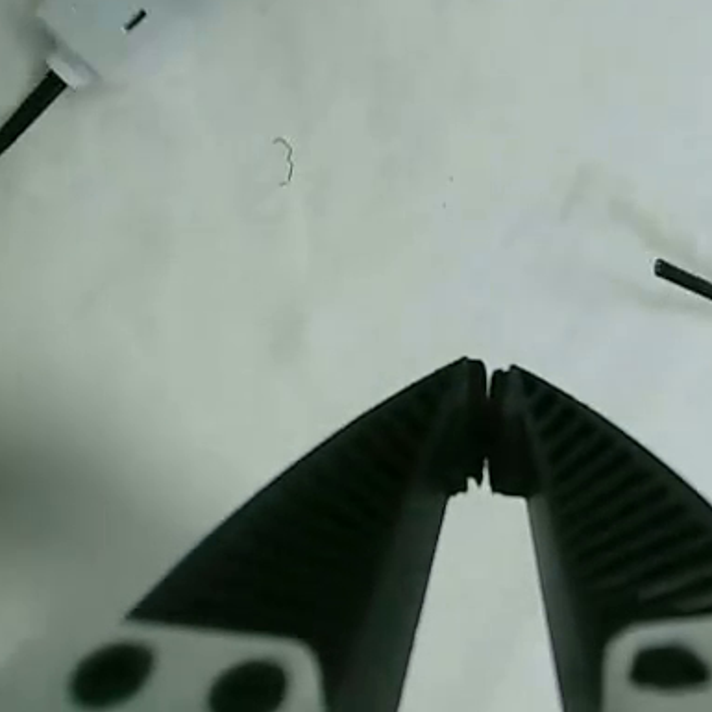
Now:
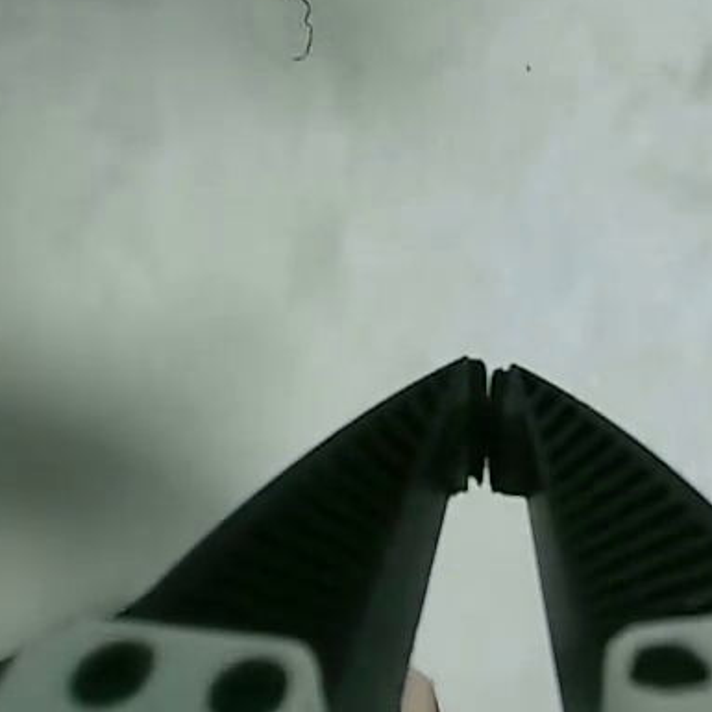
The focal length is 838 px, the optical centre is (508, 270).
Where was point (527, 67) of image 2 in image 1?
[446, 192]
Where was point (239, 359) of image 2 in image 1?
[225, 414]
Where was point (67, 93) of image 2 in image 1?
[107, 211]
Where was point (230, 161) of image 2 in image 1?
[226, 260]
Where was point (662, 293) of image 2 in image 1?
[550, 355]
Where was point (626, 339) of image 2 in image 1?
hidden
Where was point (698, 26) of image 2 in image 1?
[565, 164]
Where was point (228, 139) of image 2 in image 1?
[226, 244]
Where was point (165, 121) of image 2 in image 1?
[180, 231]
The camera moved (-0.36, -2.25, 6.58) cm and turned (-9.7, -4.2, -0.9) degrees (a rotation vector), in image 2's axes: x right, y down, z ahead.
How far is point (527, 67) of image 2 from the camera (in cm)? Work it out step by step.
Match in image 1: (446, 192)
Lens distortion: small
With the camera's turn undone = (446, 192) rotated by (9.7, 4.2, 0.9) degrees = (509, 45)
Disparity in y = 45 - 67 = -22 px
Pixels from centre = 45 - 270 = -225 px
Depth = (focal length · move down - pixels from centre · move ahead) / disparity = (838 · (-2.25) - (-225) · 6.58) / (-22) = (-1885.5 - (-1480.5)) / (-22) = -405 / (-22) = 18.4 cm
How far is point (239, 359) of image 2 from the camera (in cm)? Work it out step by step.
Match in image 1: (225, 414)
Lens distortion: small
With the camera's turn undone = (225, 414) rotated by (9.7, 4.2, 0.9) degrees = (294, 265)
Disparity in y = 265 - 359 = -94 px
Pixels from centre = 265 - 270 = -5 px
Depth = (focal length · move down - pixels from centre · move ahead) / disparity = (838 · (-2.25) - (-5) · 6.58) / (-94) = (-1885.5 - (-32.9)) / (-94) = -1852.6 / (-94) = 19.7 cm
